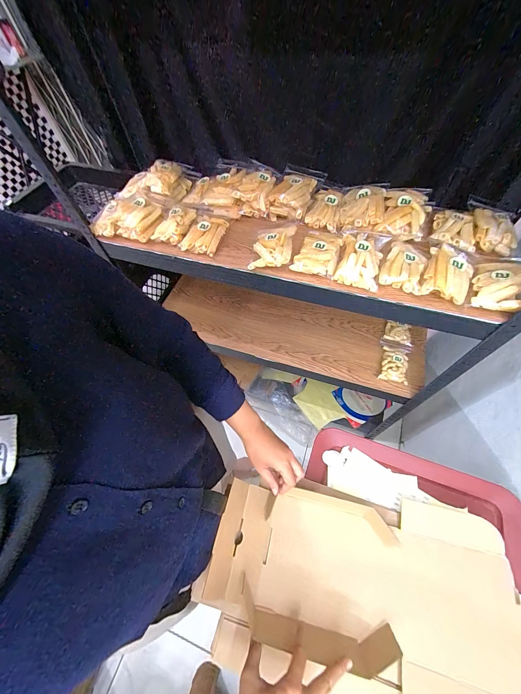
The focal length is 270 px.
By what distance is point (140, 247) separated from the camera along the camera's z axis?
0.608 metres

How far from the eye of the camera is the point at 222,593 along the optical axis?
0.383m

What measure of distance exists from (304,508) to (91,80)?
41.93 inches

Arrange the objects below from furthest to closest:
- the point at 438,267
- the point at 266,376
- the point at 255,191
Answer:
the point at 266,376 → the point at 255,191 → the point at 438,267

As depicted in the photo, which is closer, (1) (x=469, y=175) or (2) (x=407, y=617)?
(2) (x=407, y=617)

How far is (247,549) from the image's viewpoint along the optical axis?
427 millimetres

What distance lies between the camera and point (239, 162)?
2.215 feet

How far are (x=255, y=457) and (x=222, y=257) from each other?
406mm

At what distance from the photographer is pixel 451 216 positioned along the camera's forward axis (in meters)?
0.541

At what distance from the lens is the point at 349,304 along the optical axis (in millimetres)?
548

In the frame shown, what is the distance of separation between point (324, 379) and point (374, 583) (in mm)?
504

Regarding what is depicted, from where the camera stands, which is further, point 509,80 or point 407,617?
point 407,617

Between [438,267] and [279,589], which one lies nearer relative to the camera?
[279,589]

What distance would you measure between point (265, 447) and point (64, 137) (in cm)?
100.0

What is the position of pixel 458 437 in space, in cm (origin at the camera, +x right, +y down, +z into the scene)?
(57.6, 26.2, 78.4)

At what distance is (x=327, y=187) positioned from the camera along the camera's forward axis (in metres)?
0.650

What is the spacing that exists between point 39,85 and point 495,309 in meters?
1.166

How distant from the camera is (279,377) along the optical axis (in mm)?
1237

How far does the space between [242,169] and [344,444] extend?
67.7cm

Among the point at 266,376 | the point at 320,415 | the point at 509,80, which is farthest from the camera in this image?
the point at 266,376

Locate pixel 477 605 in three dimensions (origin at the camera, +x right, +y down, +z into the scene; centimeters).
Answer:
(32.2, 38.3, 39.9)

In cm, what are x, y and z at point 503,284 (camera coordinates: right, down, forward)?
(41.1, -10.6, 45.6)

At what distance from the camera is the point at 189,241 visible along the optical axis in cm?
57.0
